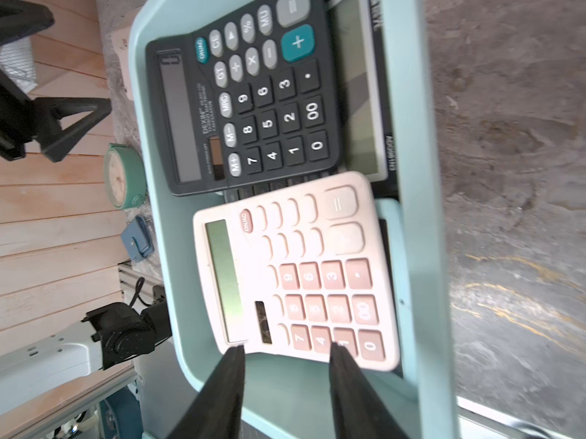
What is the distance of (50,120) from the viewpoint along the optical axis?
0.244 meters

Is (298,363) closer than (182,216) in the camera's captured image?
Yes

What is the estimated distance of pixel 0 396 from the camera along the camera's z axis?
0.948 feet

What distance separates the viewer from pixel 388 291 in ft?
0.496

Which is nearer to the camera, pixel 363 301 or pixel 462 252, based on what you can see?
pixel 363 301

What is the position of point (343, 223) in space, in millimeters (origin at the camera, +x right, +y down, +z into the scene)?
(31, 2, 158)

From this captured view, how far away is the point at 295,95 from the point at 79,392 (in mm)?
852

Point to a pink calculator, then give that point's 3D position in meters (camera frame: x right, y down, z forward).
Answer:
(294, 274), at (0.000, 0.037, 0.180)

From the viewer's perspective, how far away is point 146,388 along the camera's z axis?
663 millimetres

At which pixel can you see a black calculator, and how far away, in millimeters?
[248, 105], 183 millimeters

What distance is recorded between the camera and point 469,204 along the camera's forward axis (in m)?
0.206

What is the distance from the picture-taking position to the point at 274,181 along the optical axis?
189 mm

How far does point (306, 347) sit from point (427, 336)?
0.104 m

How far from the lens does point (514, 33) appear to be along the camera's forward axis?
0.580ft

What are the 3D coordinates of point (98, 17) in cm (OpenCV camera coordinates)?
(-48.4, -46.9, 60.5)

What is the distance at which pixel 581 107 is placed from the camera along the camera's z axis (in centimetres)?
16.4

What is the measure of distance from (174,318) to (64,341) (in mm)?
250

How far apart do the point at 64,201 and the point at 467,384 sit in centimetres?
79.8
